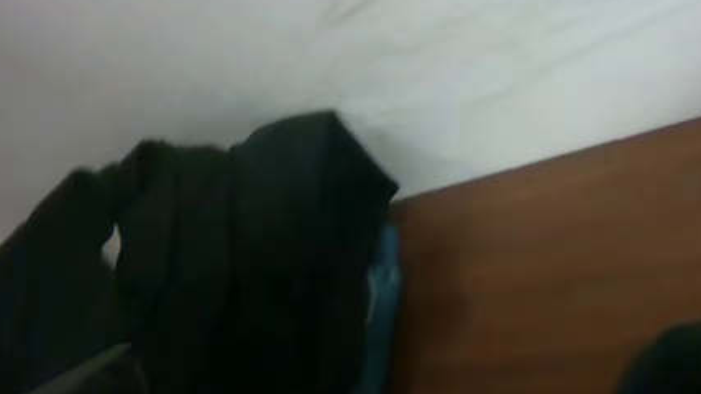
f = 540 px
The point at <655, 132> lies at roughly 34.8 cm from the camera.
The camera sees the point at <202, 27> at a depth of 34.7 cm.
From the viewpoint of this photo, the point at <117, 73> is 39.1 cm away.
In this image, the depth of the point at <77, 245> is roughly 33.3 cm.
